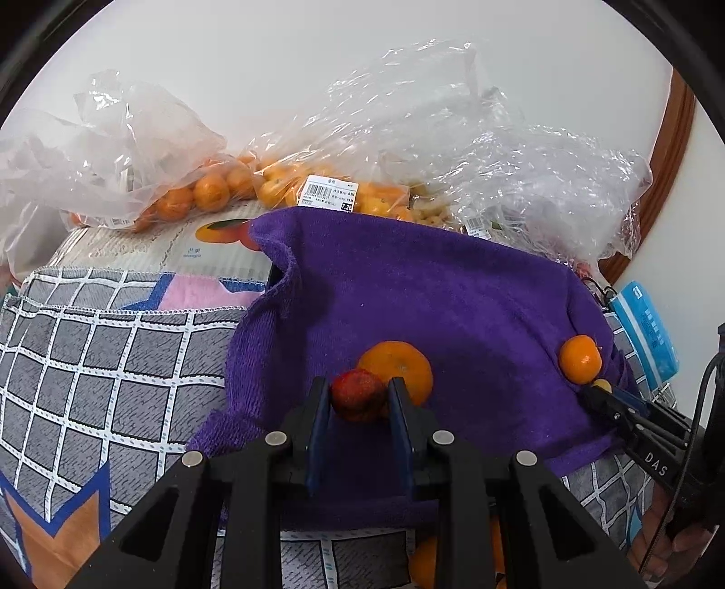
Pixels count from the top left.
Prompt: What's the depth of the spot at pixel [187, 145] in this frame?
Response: 165 mm.

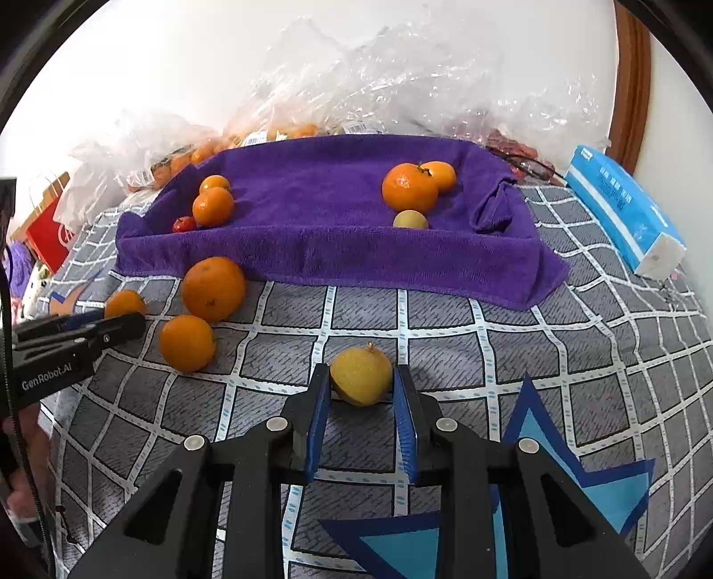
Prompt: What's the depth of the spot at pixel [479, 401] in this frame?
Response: 113 mm.

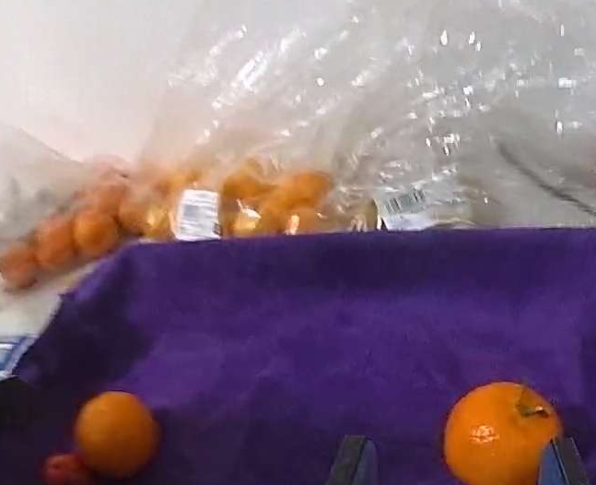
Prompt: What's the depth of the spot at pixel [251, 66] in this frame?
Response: 386 mm.

